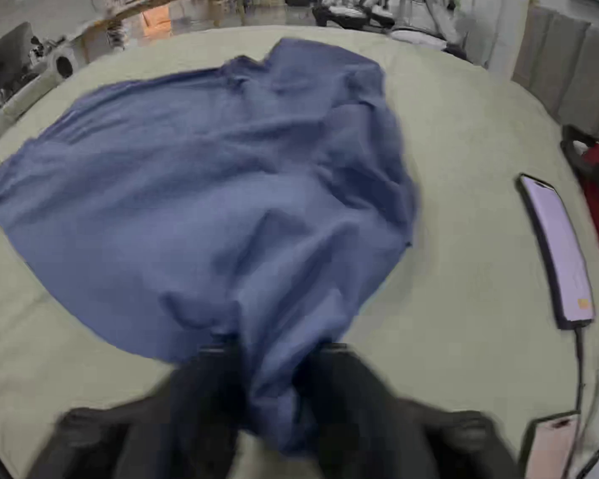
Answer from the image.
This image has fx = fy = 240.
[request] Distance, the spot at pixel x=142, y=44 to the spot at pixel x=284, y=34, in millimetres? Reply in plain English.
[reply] About 791 millimetres.
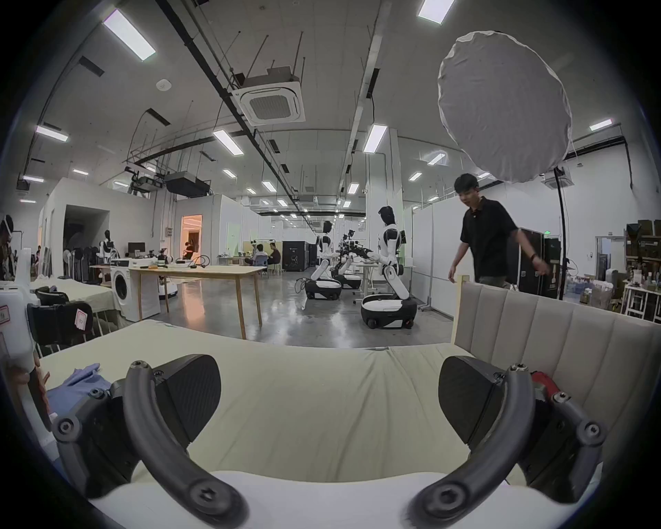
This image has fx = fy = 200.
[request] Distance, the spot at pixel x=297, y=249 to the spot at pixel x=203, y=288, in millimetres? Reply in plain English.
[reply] About 4450 millimetres.
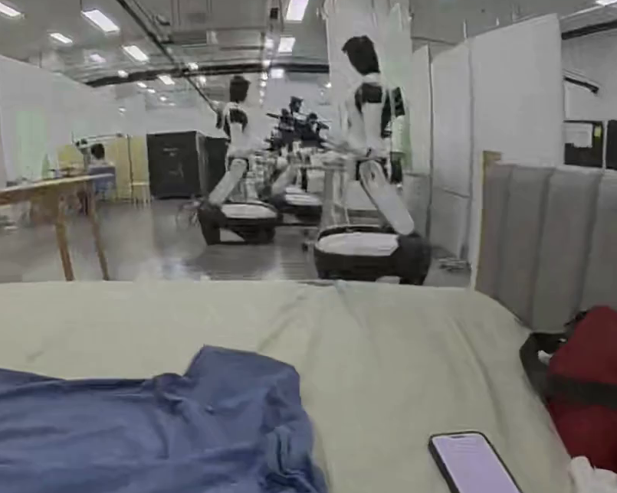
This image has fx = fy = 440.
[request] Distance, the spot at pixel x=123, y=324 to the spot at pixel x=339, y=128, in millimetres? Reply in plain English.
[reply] About 1919 millimetres.
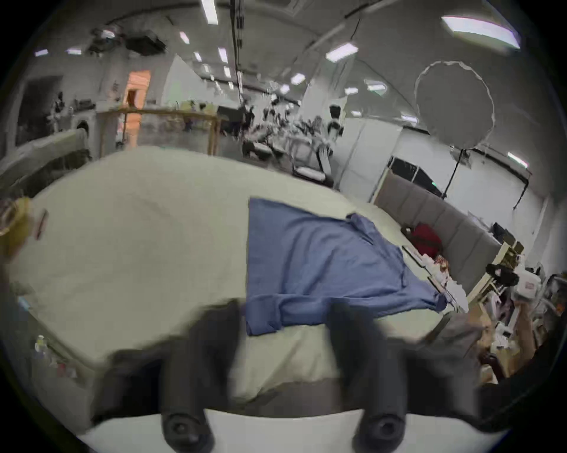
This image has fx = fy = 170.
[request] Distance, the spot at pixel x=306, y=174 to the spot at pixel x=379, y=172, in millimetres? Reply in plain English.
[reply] About 1363 millimetres.
